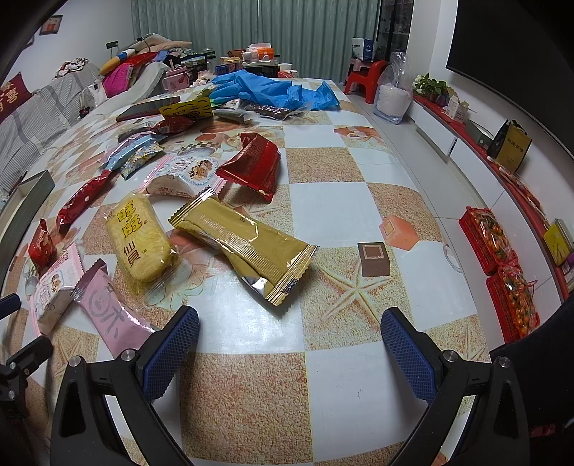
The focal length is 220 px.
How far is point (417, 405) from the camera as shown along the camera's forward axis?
7.9 centimetres

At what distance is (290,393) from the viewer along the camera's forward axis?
3.49 inches

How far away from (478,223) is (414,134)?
1.13 m

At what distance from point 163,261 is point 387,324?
0.13 metres

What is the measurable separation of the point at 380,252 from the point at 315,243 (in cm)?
4.3

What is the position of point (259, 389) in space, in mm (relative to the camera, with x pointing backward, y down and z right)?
(-90, 69, -14)

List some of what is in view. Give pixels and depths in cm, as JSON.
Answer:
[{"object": "long gold packet", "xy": [247, 247], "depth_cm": 11.9}, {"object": "red foil packet", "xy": [254, 165], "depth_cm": 15.6}, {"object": "plain pink packet", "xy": [107, 312], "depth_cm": 9.1}]

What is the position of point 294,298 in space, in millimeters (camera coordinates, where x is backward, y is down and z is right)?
(-119, 29, 3)

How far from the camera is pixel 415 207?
163mm

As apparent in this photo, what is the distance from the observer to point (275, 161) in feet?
0.55

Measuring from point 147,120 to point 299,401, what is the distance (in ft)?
1.50

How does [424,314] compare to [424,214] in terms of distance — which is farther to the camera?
[424,214]

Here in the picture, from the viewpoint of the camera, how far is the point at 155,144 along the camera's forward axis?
215 mm

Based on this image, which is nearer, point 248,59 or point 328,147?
point 328,147

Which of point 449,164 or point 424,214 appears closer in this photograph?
point 424,214

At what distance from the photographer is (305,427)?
0.08m

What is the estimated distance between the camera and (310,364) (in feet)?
0.32

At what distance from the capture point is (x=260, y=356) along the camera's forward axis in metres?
0.10
